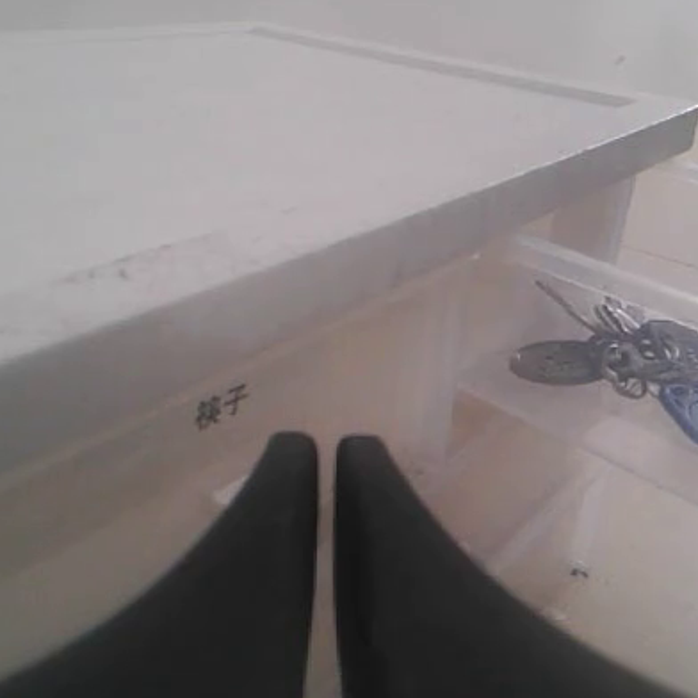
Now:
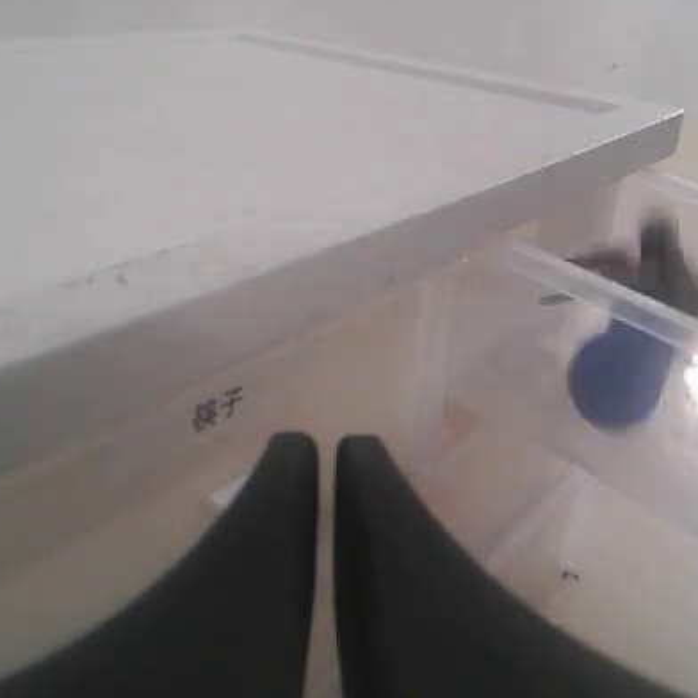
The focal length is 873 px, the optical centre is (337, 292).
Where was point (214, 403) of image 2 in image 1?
[218, 400]
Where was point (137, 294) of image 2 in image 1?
[139, 289]
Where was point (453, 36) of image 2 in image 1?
[459, 30]
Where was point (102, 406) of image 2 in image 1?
[102, 404]
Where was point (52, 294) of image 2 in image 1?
[51, 289]
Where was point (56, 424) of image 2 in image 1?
[55, 423]
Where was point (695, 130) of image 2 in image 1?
out of view
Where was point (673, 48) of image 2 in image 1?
[681, 42]
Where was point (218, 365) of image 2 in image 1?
[221, 362]
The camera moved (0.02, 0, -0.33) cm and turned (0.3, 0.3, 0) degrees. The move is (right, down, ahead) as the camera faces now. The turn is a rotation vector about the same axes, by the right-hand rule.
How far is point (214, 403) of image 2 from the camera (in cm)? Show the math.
Same point in image 1: (218, 400)
Lens distortion: small
Without the rotation = (218, 400) rotated by (-0.3, -0.3, 0) degrees = (213, 405)
Parallax in y = 405 - 403 = 2 px, too small to triangulate
Estimated depth ≈ 15.7 cm
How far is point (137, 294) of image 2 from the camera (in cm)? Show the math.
Same point in image 1: (139, 289)
Lens distortion: small
Without the rotation = (139, 289) rotated by (-0.3, -0.3, 0) degrees = (134, 294)
Parallax in x = 134 - 137 = -3 px, too small to triangulate
Estimated depth ≈ 13.1 cm
